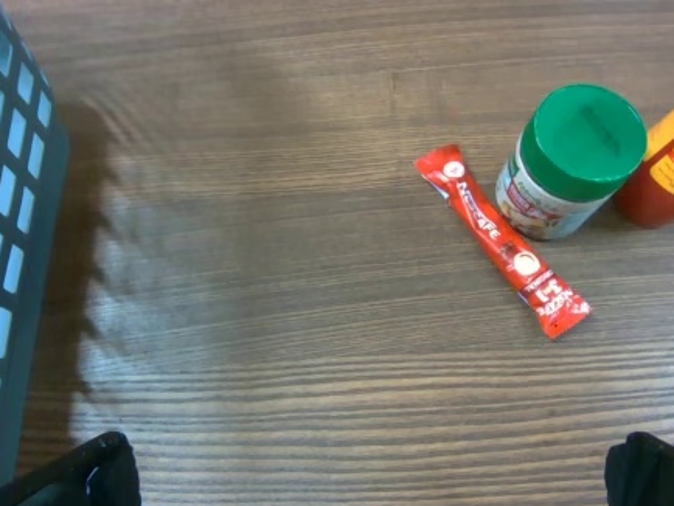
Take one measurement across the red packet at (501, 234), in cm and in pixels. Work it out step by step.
Real span ≈ 15.5 cm
Edge pixels: (435, 150), (573, 326)
Apparent span = √((573 - 435)² + (326 - 150)²) = 224 px
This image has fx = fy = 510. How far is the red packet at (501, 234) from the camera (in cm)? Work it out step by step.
Depth = focal length × real span / apparent span = 510 × 15.5 / 224 = 35.3 cm
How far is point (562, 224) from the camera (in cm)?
32.5
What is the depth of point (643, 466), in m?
0.088
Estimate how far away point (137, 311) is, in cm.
32.8
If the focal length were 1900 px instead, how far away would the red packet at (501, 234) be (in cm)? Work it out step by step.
Depth = focal length × real span / apparent span = 1900 × 15.5 / 224 = 131.5 cm
